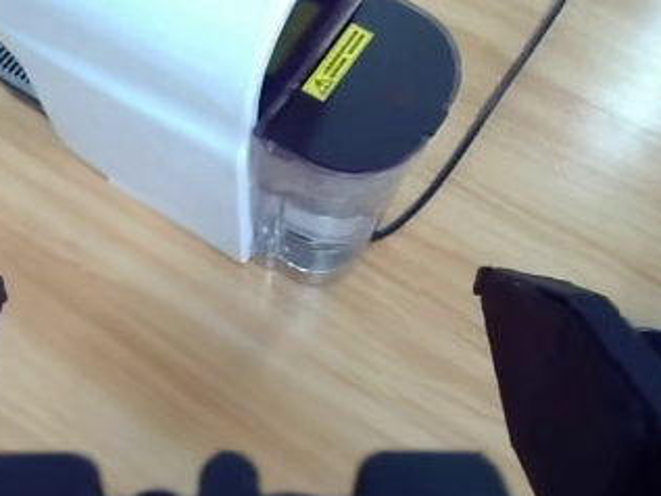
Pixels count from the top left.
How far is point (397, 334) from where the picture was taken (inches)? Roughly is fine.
17 inches.
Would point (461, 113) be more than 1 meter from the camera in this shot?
No.
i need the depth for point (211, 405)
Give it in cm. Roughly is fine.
40 centimeters.
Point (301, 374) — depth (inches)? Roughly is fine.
16 inches.
